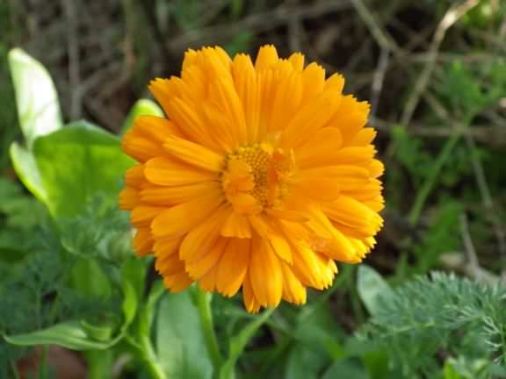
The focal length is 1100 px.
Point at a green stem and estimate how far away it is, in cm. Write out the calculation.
Location: (432, 178)
Opposite edges: (410, 222), (457, 132)
Span in pixels = √((457 - 410)² + (222 - 132)²) = 102 px
Real span ≈ 3.2 cm
Distance = focal length · real span / span in pixels = 1100 · 3.2 / 102 = 34.5 cm
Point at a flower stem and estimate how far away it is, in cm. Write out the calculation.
Location: (208, 328)
Opposite edges: (199, 289), (218, 371)
Span in pixels = √((218 - 199)² + (371 - 289)²) = 84 px
Real span ≈ 2.0 cm
Distance = focal length · real span / span in pixels = 1100 · 2.0 / 84 = 26.2 cm
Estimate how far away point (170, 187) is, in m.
0.236
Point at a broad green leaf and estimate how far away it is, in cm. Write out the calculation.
Location: (60, 337)
Opposite edges: (3, 336), (110, 343)
Span in pixels = √((110 - 3)² + (343 - 336)²) = 107 px
Real span ≈ 2.6 cm
Distance = focal length · real span / span in pixels = 1100 · 2.6 / 107 = 26.7 cm
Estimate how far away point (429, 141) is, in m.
0.389
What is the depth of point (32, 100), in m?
0.313
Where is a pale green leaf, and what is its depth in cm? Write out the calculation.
Location: (79, 166)
Opposite edges: (46, 191), (117, 138)
Span in pixels = √((117 - 46)² + (191 - 138)²) = 89 px
Real span ≈ 2.5 cm
Distance = focal length · real span / span in pixels = 1100 · 2.5 / 89 = 30.9 cm
